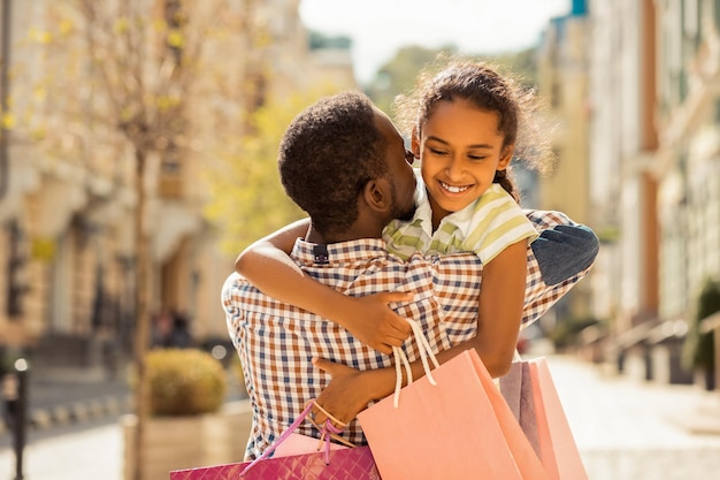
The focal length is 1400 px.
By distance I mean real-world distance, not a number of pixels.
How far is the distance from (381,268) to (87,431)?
16.2 m

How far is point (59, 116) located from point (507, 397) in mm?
11619

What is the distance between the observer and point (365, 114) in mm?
2658

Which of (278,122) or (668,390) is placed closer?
(668,390)

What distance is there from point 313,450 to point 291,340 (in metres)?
0.22

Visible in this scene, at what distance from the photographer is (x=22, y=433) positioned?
826 cm

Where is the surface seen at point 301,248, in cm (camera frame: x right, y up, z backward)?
(-12, -2, -279)

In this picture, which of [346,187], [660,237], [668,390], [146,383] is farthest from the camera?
[660,237]

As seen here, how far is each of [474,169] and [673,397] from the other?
1912cm

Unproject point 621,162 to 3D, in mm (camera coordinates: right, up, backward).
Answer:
(8895, 2620, -47750)

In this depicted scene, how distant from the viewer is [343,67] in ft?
249

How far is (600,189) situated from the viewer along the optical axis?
64500 mm

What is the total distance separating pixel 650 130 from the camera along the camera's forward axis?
138 ft

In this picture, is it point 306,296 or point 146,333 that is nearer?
point 306,296

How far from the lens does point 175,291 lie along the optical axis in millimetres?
46094

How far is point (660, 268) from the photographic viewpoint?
3859 cm

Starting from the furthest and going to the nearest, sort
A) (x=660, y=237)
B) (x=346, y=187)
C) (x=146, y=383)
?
(x=660, y=237) → (x=146, y=383) → (x=346, y=187)

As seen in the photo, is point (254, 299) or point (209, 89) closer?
point (254, 299)

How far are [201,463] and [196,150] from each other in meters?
3.30

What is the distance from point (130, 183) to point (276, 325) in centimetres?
3492

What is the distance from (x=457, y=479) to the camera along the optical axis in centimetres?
250

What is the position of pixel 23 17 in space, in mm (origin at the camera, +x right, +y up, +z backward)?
(-6205, 4094, -25906)

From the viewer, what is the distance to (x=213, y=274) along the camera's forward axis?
1882 inches
